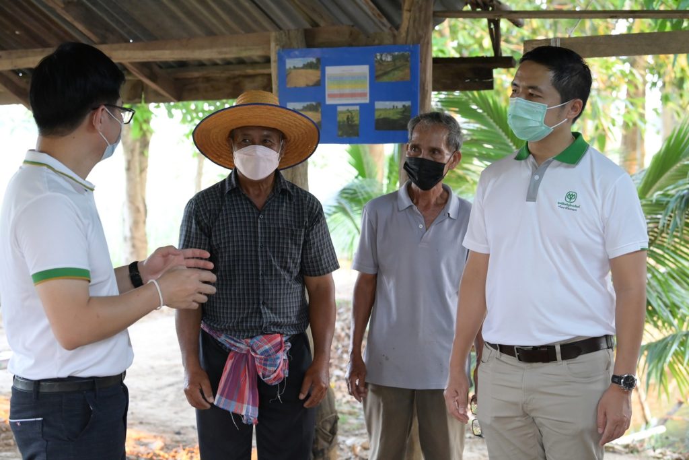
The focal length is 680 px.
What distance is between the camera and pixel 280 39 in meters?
4.28

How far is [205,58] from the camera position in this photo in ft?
15.2

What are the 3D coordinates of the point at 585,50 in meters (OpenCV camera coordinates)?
(1.36, -1.01, 3.84)

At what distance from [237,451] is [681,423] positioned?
19.2 feet

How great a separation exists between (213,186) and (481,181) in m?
1.21

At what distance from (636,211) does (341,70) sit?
2173 millimetres

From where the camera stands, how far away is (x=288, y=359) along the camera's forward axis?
10.2 feet

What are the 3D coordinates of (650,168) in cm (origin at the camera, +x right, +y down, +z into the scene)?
(240, -48, 535)

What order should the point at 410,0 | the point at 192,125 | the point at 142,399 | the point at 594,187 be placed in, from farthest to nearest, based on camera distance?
the point at 192,125 → the point at 142,399 → the point at 410,0 → the point at 594,187

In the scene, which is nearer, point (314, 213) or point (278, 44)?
point (314, 213)

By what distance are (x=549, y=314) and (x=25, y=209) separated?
5.82ft

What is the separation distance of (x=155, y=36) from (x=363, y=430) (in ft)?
13.1

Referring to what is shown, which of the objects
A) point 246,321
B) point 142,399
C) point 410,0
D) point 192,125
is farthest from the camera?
point 192,125

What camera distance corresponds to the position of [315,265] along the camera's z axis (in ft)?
10.3

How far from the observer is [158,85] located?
5.30m

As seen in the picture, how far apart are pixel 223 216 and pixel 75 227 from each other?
3.34 feet

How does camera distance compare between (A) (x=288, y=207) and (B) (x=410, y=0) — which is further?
(B) (x=410, y=0)

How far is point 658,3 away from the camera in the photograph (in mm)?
7316

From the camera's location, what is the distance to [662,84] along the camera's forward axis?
1182 centimetres

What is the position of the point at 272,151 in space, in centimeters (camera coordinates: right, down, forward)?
(-33, -36, 311)

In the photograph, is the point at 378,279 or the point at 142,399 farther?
the point at 142,399

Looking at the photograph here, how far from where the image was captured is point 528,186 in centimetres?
254

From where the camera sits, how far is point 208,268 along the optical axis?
2.36 meters
